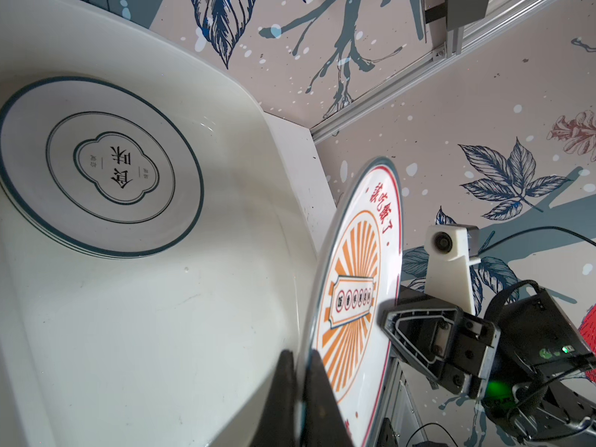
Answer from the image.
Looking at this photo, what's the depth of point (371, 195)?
0.157 metres
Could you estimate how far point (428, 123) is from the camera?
0.675 metres
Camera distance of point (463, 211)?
0.654 metres
